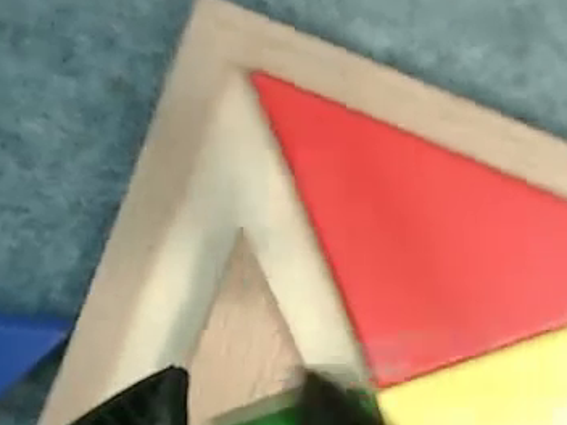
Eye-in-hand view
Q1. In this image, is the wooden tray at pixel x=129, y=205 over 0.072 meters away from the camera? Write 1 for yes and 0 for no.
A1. 1

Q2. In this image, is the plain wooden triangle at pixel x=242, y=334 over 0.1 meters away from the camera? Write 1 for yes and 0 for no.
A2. 1

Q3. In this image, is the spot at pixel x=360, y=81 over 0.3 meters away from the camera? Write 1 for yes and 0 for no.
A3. 0

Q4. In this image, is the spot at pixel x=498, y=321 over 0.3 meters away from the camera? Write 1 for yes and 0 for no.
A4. 0

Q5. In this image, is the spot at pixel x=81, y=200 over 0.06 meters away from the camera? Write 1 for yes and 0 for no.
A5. 1

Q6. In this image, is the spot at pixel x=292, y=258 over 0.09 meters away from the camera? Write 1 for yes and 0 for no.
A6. 1

